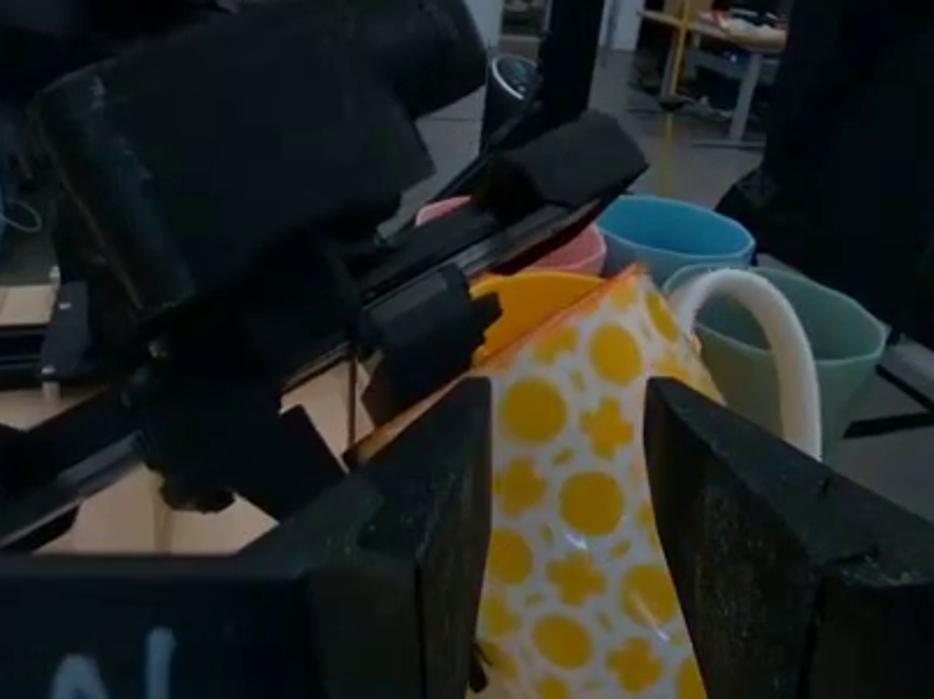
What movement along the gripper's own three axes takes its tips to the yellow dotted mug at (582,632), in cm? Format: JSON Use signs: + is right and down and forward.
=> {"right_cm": 0.4, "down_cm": 6.4, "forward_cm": 2.4}
